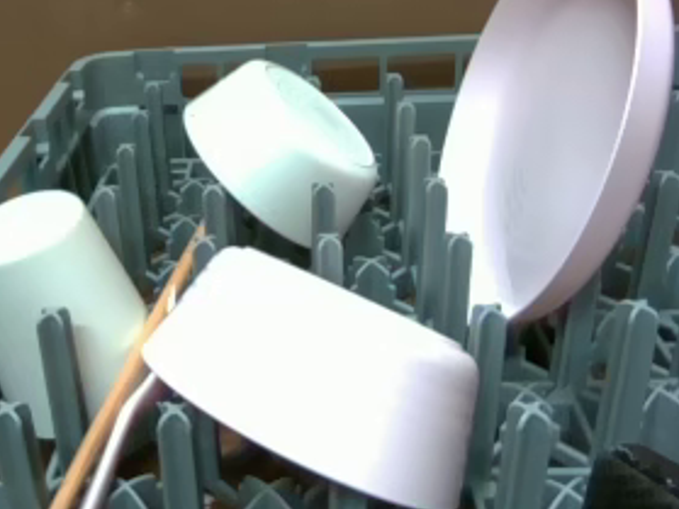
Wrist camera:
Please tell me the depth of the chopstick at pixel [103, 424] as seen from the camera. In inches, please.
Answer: 11.1 in
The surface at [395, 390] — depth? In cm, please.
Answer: 23.5 cm
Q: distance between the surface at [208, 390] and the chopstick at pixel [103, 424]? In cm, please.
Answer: 7.4 cm
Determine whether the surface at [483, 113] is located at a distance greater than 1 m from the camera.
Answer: no
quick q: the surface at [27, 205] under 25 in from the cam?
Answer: yes
